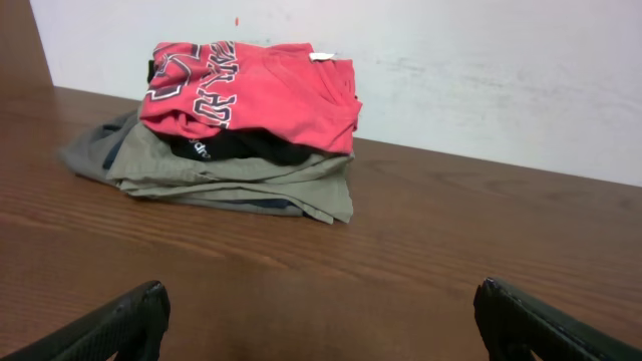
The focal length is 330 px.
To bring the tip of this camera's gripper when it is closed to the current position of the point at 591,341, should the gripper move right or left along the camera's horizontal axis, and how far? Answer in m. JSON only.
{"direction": "right", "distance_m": 0.050}

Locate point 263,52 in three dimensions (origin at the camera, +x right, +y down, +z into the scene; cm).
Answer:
(-8.1, -17.2, 43.6)

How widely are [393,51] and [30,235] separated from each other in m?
0.542

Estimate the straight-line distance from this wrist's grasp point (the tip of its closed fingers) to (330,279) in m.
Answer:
0.235

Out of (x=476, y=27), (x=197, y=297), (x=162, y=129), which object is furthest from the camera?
(x=476, y=27)

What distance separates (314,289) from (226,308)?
81 mm

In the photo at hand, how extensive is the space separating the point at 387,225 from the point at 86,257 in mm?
321

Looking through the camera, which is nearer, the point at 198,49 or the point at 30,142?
the point at 198,49

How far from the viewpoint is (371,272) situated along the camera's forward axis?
1.110 ft

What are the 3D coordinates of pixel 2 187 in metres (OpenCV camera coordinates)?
(-0.360, 0.007, 0.362)

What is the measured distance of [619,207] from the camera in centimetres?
54.4

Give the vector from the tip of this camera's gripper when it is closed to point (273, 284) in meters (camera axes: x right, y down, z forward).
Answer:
(-0.046, 0.063, 0.211)

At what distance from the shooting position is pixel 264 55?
0.424 metres

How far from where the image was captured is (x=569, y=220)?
1.591 ft

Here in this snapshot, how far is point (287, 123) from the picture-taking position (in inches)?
13.98

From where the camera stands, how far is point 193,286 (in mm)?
290

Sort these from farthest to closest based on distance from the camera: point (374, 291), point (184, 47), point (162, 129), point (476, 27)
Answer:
point (476, 27) → point (184, 47) → point (162, 129) → point (374, 291)

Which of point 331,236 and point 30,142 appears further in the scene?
point 30,142

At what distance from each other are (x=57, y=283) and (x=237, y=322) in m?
0.155

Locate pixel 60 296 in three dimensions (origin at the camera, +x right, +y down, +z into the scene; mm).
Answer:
(-213, 93, 261)

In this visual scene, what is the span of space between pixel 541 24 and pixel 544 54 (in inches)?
1.94

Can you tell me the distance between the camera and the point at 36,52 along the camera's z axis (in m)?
0.576

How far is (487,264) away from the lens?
0.374m

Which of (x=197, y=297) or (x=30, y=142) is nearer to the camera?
(x=197, y=297)

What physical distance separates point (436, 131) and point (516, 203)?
19.1 cm

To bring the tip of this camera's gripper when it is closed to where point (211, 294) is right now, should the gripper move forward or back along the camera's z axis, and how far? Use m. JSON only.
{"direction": "forward", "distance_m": 0.190}

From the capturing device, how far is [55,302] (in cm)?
25.6
